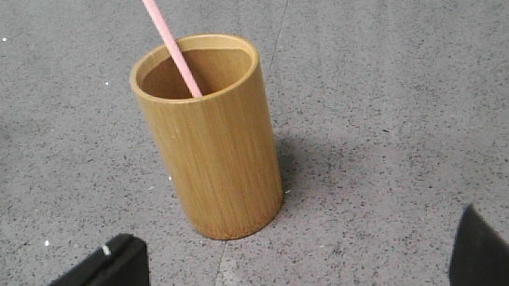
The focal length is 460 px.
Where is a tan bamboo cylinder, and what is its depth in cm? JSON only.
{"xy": [221, 150], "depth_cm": 28.8}
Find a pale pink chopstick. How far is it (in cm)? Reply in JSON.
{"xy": [153, 11], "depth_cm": 30.3}
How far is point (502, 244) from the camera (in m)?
0.10
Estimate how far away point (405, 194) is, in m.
0.36
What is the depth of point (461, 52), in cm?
49.4
